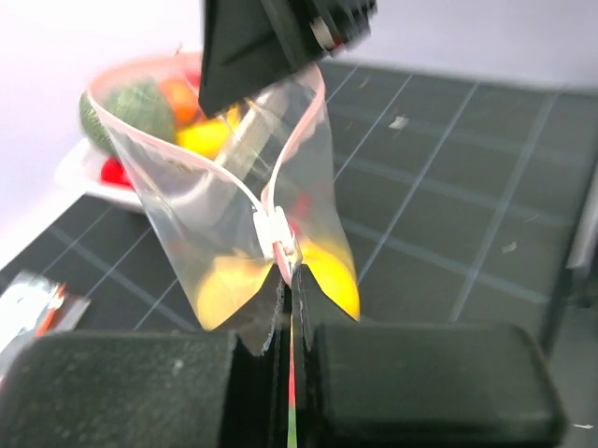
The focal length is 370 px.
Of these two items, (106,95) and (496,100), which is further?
(496,100)

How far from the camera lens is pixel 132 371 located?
0.103 feet

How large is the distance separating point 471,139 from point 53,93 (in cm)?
64.6

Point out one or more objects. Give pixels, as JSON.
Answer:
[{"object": "pink zipper", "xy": [301, 140]}, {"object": "small white slider", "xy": [273, 229]}]

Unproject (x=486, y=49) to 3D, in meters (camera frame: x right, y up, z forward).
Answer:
(0.302, 0.286, 0.588)

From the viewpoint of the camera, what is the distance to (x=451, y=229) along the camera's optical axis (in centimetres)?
43.7

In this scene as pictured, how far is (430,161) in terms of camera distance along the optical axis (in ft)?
1.666

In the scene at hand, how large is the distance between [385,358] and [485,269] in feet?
1.362

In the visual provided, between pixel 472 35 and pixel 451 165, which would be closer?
pixel 451 165

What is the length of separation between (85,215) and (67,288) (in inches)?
5.64

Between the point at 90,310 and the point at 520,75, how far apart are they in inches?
28.47

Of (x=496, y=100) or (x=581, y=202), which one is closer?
(x=581, y=202)

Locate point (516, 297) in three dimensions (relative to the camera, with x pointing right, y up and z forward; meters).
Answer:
(0.222, -0.073, 0.373)

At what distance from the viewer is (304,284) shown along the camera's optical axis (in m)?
0.116

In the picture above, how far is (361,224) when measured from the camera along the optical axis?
1.542ft

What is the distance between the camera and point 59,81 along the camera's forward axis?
1.913 ft

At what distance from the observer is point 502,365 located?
0.104 feet

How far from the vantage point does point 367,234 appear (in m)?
0.459
